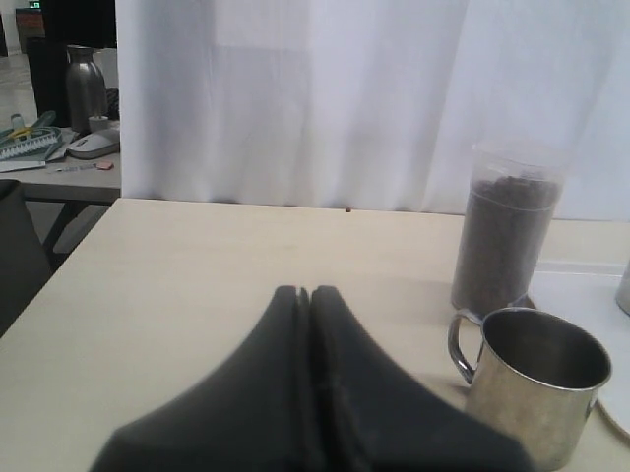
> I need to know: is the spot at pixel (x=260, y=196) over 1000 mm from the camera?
no
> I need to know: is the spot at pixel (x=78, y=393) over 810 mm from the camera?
no
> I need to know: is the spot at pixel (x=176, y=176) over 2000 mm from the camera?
no
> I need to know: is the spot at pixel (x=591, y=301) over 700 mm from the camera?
no
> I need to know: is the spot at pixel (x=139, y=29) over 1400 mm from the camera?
no
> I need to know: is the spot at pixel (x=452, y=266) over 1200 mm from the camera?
no
